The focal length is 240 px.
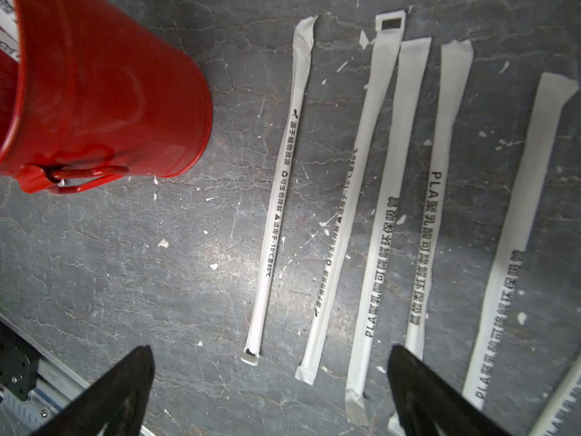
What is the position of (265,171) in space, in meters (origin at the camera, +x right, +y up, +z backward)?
(-0.019, 0.032, -0.177)

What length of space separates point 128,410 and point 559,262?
0.217m

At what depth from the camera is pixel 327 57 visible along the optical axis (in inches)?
6.18

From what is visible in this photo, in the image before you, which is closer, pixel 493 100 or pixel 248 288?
pixel 493 100

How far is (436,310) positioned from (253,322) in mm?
130

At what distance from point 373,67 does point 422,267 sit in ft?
0.383

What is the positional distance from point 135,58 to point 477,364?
9.95 inches

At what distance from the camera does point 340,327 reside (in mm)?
181

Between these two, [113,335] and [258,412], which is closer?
[258,412]

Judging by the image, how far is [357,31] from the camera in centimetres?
15.1

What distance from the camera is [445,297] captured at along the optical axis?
16.2 cm

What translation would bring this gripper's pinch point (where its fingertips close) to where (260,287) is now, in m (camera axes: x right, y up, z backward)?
(-0.018, 0.001, -0.093)

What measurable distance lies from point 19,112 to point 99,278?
0.209 metres

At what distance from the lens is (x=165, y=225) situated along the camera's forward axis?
0.205m

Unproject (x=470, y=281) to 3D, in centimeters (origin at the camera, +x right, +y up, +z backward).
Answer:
(11.0, -3.7, -15.8)

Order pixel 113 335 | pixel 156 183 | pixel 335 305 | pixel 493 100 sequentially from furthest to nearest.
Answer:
pixel 113 335, pixel 156 183, pixel 335 305, pixel 493 100

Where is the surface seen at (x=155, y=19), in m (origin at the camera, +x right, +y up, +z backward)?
(-0.103, 0.142, -0.180)

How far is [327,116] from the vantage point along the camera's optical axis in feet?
0.531

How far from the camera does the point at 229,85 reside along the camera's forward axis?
6.85 inches

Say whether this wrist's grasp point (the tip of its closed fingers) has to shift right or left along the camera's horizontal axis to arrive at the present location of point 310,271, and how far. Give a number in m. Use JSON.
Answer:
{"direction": "right", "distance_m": 0.020}

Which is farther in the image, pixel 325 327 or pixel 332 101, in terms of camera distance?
pixel 325 327

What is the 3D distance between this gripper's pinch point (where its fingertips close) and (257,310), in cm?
10.0

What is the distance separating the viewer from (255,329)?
7.71 inches

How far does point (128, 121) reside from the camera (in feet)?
0.375

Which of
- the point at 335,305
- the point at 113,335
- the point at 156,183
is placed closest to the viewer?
the point at 335,305

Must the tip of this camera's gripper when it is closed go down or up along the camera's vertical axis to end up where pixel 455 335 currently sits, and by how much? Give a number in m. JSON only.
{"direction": "down", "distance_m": 0.019}

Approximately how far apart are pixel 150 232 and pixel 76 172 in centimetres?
11.2
